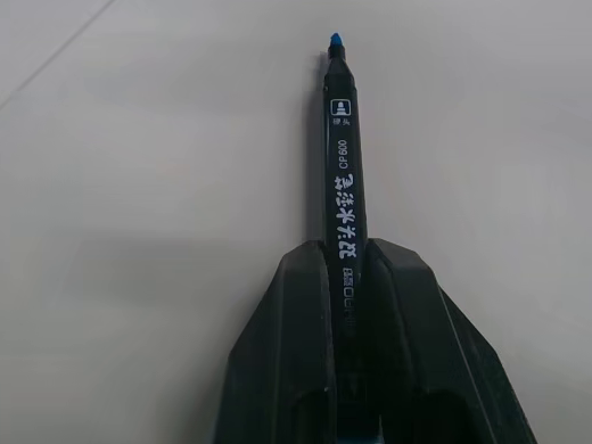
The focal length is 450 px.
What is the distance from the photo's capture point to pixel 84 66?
14.0 centimetres

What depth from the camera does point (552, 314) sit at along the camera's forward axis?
9.0 cm

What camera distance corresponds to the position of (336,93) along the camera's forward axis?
111 millimetres

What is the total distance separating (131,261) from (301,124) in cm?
5.5

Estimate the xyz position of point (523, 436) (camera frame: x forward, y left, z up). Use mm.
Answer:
(55, -28, -27)

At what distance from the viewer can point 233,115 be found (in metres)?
0.123

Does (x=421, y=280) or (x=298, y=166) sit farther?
(x=298, y=166)

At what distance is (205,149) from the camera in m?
0.118

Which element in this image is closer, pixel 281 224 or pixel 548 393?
pixel 548 393

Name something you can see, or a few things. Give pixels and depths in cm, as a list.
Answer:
- marker (342, 173): 10.1 cm

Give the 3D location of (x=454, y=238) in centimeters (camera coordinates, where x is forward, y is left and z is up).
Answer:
(9.8, -3.5, -0.4)

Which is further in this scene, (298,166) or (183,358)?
(298,166)

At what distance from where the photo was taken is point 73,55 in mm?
143

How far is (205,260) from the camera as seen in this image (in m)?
0.102

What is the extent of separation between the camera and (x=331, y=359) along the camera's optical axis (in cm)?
6.1

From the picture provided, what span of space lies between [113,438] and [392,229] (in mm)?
70

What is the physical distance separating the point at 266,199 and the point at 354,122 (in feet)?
0.092
